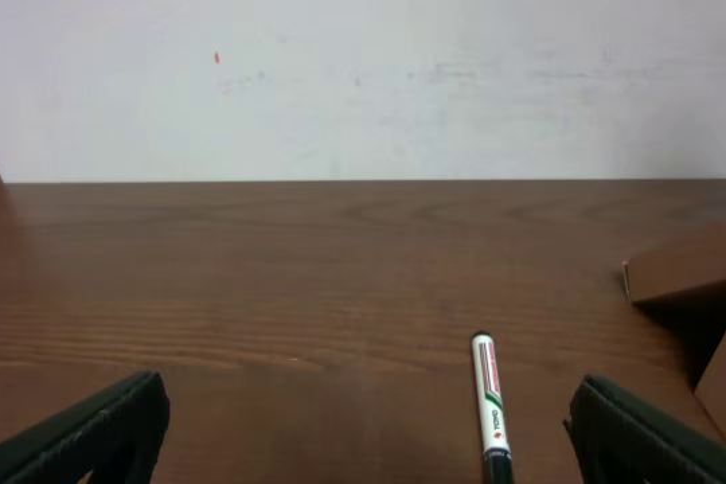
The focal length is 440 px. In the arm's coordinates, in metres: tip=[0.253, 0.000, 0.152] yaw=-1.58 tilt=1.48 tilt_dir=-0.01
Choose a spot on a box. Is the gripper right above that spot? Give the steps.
Box: at (691, 274)
Where the gripper would land: below the picture
Gap right in the picture ≈ 0.224 m
Gap up in the picture ≈ 0.179 m
Picture right, in the arm's axes = (cos(yaw), sin(yaw)) = (cos(-1.58), sin(-1.58)) = (-0.009, -1.000)
Picture up, in the arm's axes = (-sin(yaw), cos(yaw)) = (1.000, -0.009)
Move = gap right · picture right + gap up · picture up = 0.224 · (-0.009, -1.000) + 0.179 · (1.000, -0.009) = (0.177, -0.226) m
Target = tip + move = (0.253, 0.000) + (0.177, -0.226) = (0.430, -0.226) m
Distance to move = √(0.177² + (-0.226)²) = 0.287 m
Lined up (within 0.02 m)? 0.287 ≥ 0.02, so no
